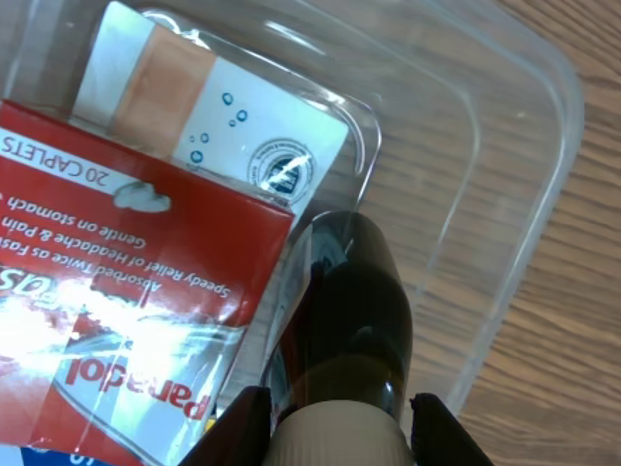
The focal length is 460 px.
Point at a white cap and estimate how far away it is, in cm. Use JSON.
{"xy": [338, 459], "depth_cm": 7.1}
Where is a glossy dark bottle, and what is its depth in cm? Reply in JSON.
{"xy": [341, 355], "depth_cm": 9.3}
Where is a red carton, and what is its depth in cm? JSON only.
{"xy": [118, 256], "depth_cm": 11.2}
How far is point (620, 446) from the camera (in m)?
0.300
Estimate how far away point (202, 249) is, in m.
0.117
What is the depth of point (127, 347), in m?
0.119
